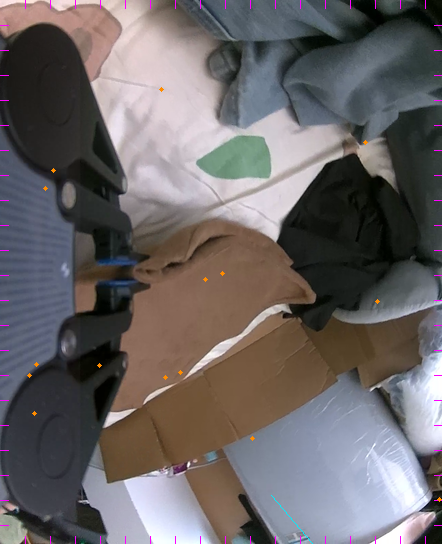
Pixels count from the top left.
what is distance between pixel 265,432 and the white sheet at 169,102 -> Looks like 73.5cm.
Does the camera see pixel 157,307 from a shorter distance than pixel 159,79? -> No.
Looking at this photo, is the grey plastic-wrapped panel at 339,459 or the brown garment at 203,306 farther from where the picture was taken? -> The grey plastic-wrapped panel is the more distant one.
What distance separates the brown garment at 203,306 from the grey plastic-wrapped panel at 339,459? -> That's roughly 57.6cm.
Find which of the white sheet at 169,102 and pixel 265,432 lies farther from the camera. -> Pixel 265,432 is the more distant one.
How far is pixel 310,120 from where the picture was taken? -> About 21.4cm.
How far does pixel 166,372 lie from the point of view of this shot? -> Depth: 49.0cm.
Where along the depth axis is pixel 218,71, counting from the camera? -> It's 15.6cm away.
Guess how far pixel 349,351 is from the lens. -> Depth: 53.6cm.
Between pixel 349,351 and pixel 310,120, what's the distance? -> Looks like 55.2cm.
